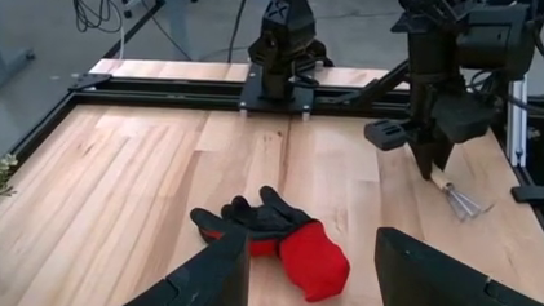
Distance, pixel (390, 8) to pixel (376, 17)? Report lengths in inches. Leave out the unit.
10.8

What is the depth value of pixel (376, 17)? Report lengths in inches. Leave out the unit.
141.9

Camera-wise, pixel (354, 138) or pixel (446, 41), which is closer?
pixel (446, 41)

What's the depth to pixel (229, 198)? Report lengths in inches. Leave out the unit.
22.2

How far into the scene is pixel (153, 293), counting from the camera? Report lengths in inches. Leave out the unit.
2.8

Quick one: depth of pixel (213, 43)? Report lengths in inches. Leave out the unit.
126.1

depth from camera for pixel (390, 8)
Report lengths in inches. Leave out the unit.
148.5

